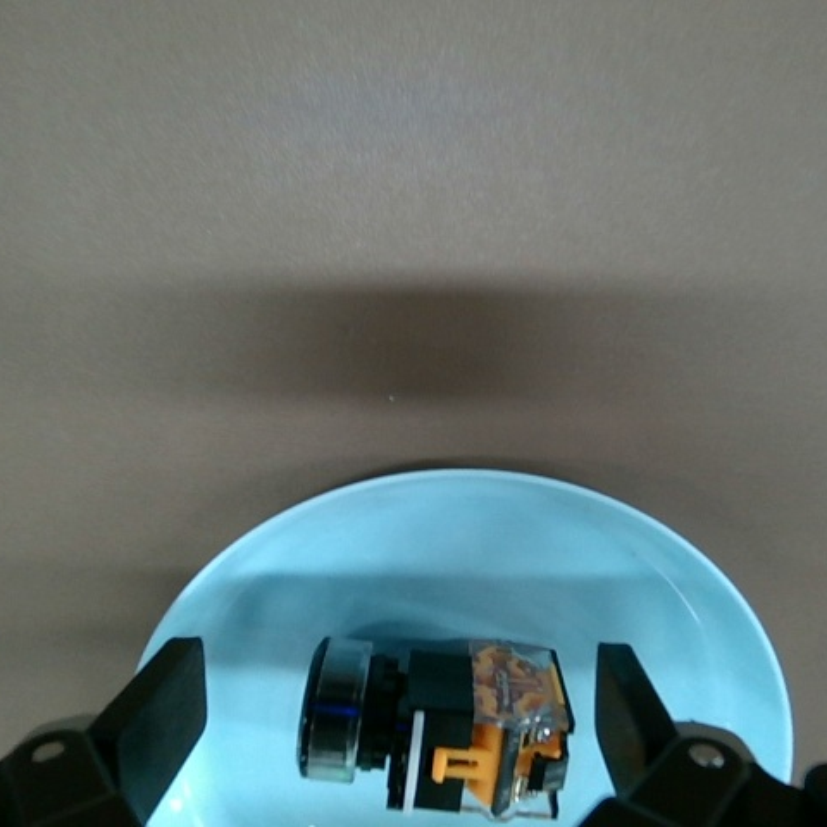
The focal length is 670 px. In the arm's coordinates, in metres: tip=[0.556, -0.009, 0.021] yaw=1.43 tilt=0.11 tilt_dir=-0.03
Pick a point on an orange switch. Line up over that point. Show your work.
Orange switch: pixel (438, 733)
Going straight down, the gripper lands at: (410, 606)
Gap right in the picture ~ 0.007 m
Gap up in the picture ~ -0.015 m
Picture right, in the arm's axes = (cos(yaw), sin(yaw)) = (cos(1.43), sin(1.43)) = (0.140, 0.990)
Picture up, in the arm's axes = (-sin(yaw), cos(yaw)) = (-0.990, 0.140)
Move = gap right * picture right + gap up * picture up = 0.007 * (0.140, 0.990) + (-0.015) * (-0.990, 0.140) = (0.016, 0.005) m
Target = tip + move = (0.556, -0.009) + (0.016, 0.005) = (0.572, -0.004) m
Distance to move = sqrt(0.016**2 + 0.005**2) = 0.017 m
Lined up already (within 0.02 m)? 0.017 < 0.02, so yes
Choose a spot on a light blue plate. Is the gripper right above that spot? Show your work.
Light blue plate: pixel (464, 517)
Going straight down, the gripper lands at: (410, 606)
Gap right in the picture ~ 0.015 m
Gap up in the picture ~ 0.028 m
Picture right, in the arm's axes = (cos(yaw), sin(yaw)) = (cos(1.43), sin(1.43)) = (0.140, 0.990)
Picture up, in the arm's axes = (-sin(yaw), cos(yaw)) = (-0.990, 0.140)
Move = gap right * picture right + gap up * picture up = 0.015 * (0.140, 0.990) + 0.028 * (-0.990, 0.140) = (-0.026, 0.019) m
Target = tip + move = (0.556, -0.009) + (-0.026, 0.019) = (0.530, 0.010) m
Distance to move = sqrt((-0.026)**2 + 0.019**2) = 0.032 m
Lined up (within 0.02 m)? 0.032 >= 0.02, so no
